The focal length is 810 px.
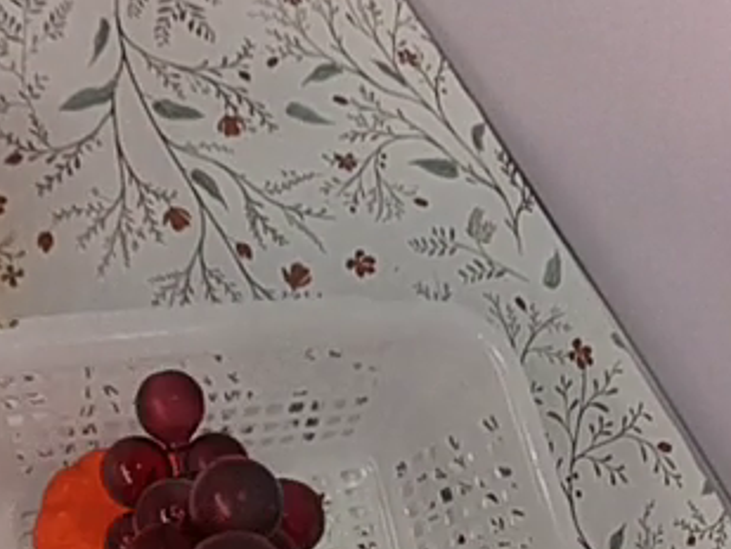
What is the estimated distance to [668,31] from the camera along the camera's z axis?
415mm

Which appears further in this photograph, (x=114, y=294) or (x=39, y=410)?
(x=114, y=294)

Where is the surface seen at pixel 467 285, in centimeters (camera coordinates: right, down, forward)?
(6.1, 0.6, 47.9)

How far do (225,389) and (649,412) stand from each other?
0.919 feet

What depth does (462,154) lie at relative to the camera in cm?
52.7

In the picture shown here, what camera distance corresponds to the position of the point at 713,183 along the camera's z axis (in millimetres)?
424

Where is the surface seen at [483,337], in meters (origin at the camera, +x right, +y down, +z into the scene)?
(0.050, 0.027, 0.338)

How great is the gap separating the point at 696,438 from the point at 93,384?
38.4 centimetres

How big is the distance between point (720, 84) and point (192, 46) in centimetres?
32.2

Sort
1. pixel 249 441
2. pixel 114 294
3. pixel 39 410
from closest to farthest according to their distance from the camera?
1. pixel 39 410
2. pixel 249 441
3. pixel 114 294

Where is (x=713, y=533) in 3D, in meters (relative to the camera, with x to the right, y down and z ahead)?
(0.214, 0.161, 0.450)

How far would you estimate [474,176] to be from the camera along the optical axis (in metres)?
0.521

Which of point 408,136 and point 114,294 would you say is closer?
point 114,294

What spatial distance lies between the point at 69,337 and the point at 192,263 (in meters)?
0.150

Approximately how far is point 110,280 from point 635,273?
1.042 ft

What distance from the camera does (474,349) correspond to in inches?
13.31

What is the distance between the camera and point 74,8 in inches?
19.22

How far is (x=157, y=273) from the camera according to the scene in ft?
1.387

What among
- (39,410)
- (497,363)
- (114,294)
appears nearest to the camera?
(39,410)

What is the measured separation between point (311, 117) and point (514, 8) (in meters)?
0.152

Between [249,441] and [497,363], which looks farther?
[249,441]

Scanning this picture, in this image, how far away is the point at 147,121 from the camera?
464mm

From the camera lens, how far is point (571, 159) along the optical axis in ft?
1.676
